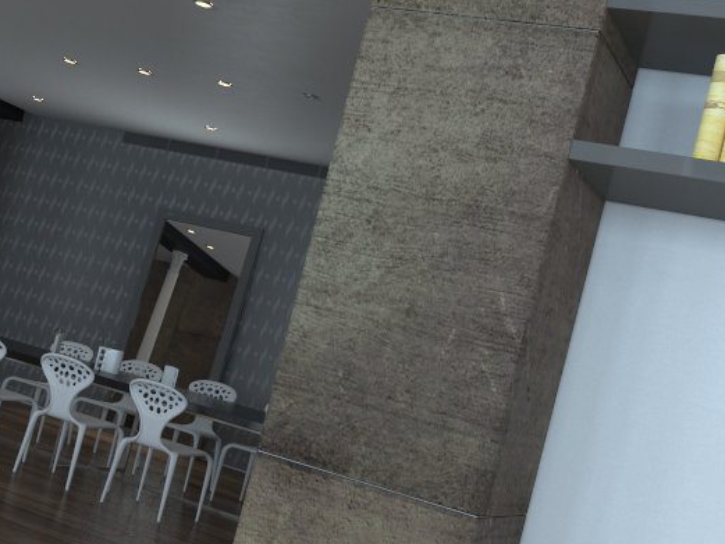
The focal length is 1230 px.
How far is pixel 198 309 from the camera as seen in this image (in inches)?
468

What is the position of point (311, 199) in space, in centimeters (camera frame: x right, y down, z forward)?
(-49, -69, 1174)

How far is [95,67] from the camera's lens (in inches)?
377

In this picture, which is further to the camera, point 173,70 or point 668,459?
point 173,70

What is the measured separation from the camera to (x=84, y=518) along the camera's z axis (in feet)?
22.7

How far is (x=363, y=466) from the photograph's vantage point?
2.58 metres

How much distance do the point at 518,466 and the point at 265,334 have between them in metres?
9.09

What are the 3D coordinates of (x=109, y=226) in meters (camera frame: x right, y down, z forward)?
(-2.60, -0.47, 12.51)

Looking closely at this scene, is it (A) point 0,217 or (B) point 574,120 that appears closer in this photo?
(B) point 574,120

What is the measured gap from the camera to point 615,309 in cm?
285

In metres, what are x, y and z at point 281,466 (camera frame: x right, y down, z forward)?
(-0.17, 0.42, 2.64)

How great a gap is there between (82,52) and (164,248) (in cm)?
339

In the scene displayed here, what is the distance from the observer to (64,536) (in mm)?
6251

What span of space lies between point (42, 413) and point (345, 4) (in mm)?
3421

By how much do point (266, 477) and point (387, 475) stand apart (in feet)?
0.91

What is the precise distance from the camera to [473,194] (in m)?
2.59

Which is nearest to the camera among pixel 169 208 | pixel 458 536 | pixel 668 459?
pixel 458 536

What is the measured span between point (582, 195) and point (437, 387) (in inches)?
20.8

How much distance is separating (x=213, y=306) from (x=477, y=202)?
941 centimetres

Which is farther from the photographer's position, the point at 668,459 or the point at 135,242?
the point at 135,242

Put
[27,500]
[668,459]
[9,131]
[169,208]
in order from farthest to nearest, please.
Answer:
[9,131] > [169,208] > [27,500] > [668,459]

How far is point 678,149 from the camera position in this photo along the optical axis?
113 inches

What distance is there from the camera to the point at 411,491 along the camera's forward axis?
8.31ft
